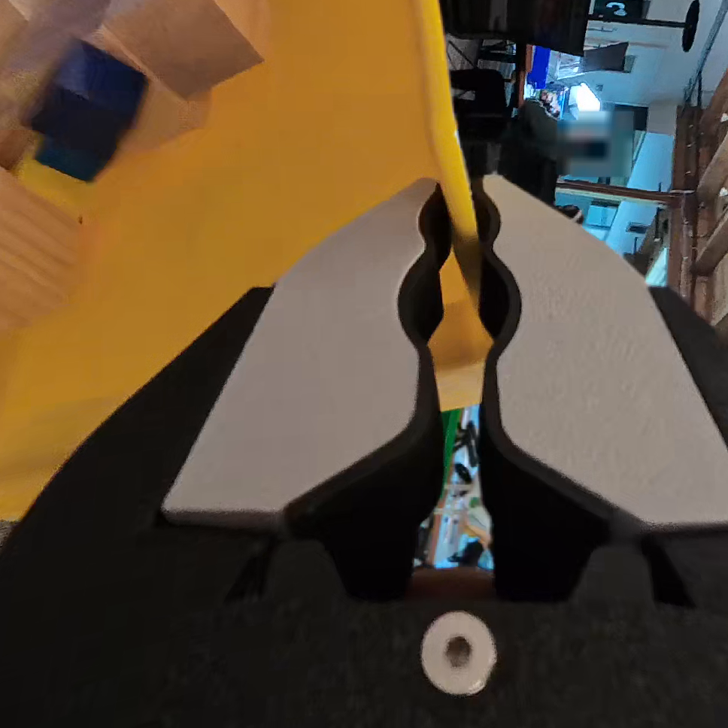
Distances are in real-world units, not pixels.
From the spot at pixel (216, 347) to the spot at pixel (152, 464) it is 0.018m.
Looking through the camera, the spot at pixel (677, 560) is about 0.061m away.
The spot at pixel (40, 186) lies at a distance from the spot at pixel (677, 560) of about 0.255m.
The segment joining the spot at pixel (247, 145) and the spot at pixel (723, 481) has a length of 0.220m.
